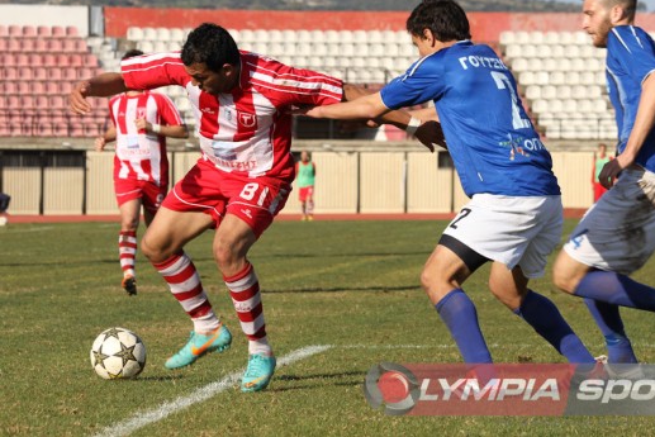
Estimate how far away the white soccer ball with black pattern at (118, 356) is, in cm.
1184.3
